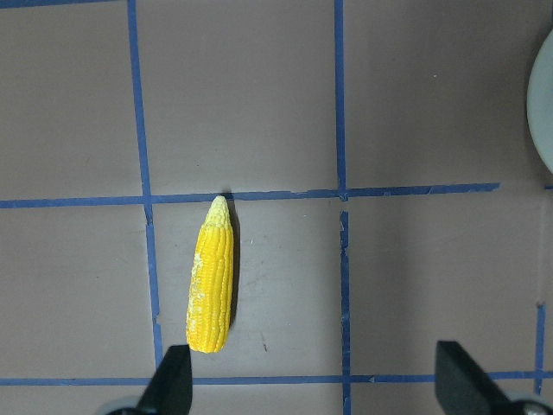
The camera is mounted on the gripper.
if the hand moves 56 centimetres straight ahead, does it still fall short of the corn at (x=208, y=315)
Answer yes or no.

no

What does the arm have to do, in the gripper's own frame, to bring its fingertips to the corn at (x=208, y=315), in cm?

left 9.5 centimetres; down 9.7 centimetres; forward 28.8 centimetres

